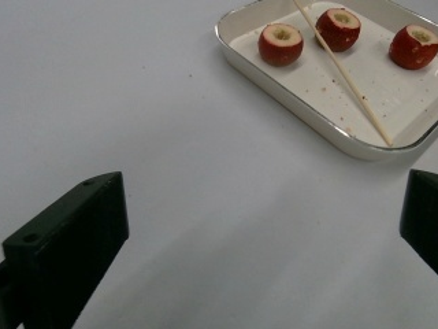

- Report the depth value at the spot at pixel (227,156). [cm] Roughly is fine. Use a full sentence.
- In this image, the depth of the spot at pixel (227,156) is roughly 16 centimeters.
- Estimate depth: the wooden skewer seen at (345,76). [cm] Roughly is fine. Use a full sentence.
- The wooden skewer seen at (345,76) lies at roughly 20 centimeters from the camera.
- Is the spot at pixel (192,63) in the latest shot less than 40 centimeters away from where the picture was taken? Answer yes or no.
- Yes.
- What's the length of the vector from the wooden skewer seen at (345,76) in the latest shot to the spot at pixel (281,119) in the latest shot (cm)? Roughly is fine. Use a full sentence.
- Between the wooden skewer seen at (345,76) in the latest shot and the spot at pixel (281,119) in the latest shot, the distance is 6 centimeters.
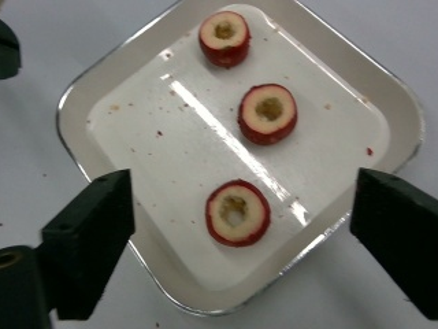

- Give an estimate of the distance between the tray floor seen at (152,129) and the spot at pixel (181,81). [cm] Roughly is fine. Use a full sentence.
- Measured point to point, the tray floor seen at (152,129) and the spot at pixel (181,81) are 3 centimeters apart.
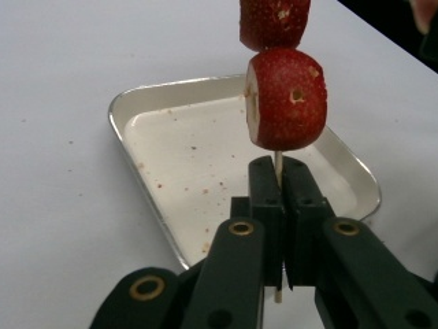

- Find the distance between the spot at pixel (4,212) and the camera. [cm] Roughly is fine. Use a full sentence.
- From where the picture was taken, the spot at pixel (4,212) is about 15 centimeters away.
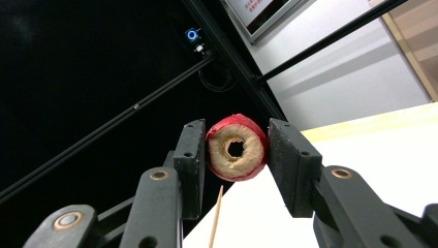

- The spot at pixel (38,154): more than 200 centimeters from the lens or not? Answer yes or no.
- No.
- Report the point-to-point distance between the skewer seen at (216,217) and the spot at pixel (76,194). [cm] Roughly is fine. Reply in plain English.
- Straight-line distance, the skewer seen at (216,217) to the spot at pixel (76,194): 90 centimeters.
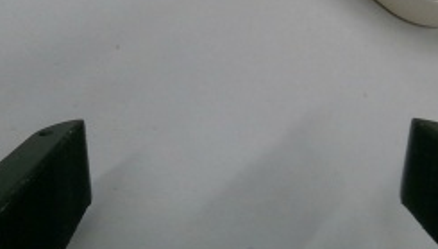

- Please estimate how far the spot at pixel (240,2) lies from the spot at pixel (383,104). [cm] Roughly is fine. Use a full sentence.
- From the spot at pixel (240,2) to the spot at pixel (383,104) it is 7 centimeters.
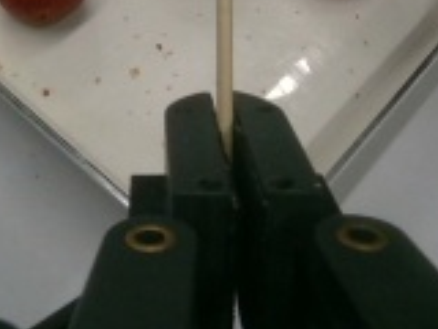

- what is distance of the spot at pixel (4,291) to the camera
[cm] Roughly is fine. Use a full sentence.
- The range from the camera to the spot at pixel (4,291) is 15 centimeters.
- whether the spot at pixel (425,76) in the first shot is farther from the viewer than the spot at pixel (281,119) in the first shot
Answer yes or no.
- Yes.
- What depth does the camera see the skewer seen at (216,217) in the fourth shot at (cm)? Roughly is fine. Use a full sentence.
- The distance between the lens and the skewer seen at (216,217) in the fourth shot is 48 centimeters.
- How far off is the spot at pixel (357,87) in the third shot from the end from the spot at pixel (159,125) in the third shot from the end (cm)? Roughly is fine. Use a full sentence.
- Measured point to point, the spot at pixel (159,125) in the third shot from the end and the spot at pixel (357,87) in the third shot from the end are 130 centimeters apart.
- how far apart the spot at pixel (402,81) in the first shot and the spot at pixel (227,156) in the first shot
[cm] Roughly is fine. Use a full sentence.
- The vector from the spot at pixel (402,81) in the first shot to the spot at pixel (227,156) in the first shot has a length of 14 centimeters.
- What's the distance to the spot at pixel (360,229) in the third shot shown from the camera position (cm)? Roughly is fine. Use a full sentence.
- The depth of the spot at pixel (360,229) in the third shot shown is 7 centimeters.
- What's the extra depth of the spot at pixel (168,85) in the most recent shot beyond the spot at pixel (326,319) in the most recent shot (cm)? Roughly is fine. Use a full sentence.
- The spot at pixel (168,85) in the most recent shot is farther from the camera than the spot at pixel (326,319) in the most recent shot by 11 centimeters.
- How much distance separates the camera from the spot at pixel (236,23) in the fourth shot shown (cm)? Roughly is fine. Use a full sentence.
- The spot at pixel (236,23) in the fourth shot shown is at a depth of 177 centimeters.
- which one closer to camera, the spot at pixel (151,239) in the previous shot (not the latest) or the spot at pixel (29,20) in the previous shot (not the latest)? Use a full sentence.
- Out of the spot at pixel (151,239) in the previous shot (not the latest) and the spot at pixel (29,20) in the previous shot (not the latest), closest to the camera is the spot at pixel (151,239) in the previous shot (not the latest).
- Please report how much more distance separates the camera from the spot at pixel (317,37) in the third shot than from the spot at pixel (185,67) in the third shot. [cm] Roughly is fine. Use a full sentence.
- The camera's distance to the spot at pixel (317,37) in the third shot is greater than its distance to the spot at pixel (185,67) in the third shot by 12 centimeters.
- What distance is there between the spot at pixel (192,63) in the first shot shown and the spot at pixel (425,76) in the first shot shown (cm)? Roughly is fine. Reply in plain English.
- Straight-line distance, the spot at pixel (192,63) in the first shot shown to the spot at pixel (425,76) in the first shot shown: 17 centimeters.
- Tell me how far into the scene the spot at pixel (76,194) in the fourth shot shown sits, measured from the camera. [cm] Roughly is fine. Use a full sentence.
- The photo places the spot at pixel (76,194) in the fourth shot shown at a depth of 106 centimeters.
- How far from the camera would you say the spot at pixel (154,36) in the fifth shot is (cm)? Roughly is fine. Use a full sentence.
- The estimated depth of the spot at pixel (154,36) in the fifth shot from the camera is 14 centimeters.
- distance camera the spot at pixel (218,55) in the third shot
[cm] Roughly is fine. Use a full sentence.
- The camera's distance to the spot at pixel (218,55) in the third shot comes out to 30 centimeters.
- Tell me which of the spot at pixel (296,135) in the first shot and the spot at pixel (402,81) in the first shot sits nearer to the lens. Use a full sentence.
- Comparing how far the spot at pixel (296,135) in the first shot and the spot at pixel (402,81) in the first shot are from the camera, the nearer is the spot at pixel (296,135) in the first shot.
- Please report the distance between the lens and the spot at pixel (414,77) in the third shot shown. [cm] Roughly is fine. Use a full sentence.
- From where the picture was taken, the spot at pixel (414,77) in the third shot shown is about 39 centimeters away.
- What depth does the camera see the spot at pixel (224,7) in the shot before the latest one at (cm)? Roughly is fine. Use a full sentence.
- The spot at pixel (224,7) in the shot before the latest one lies at roughly 16 centimeters from the camera.
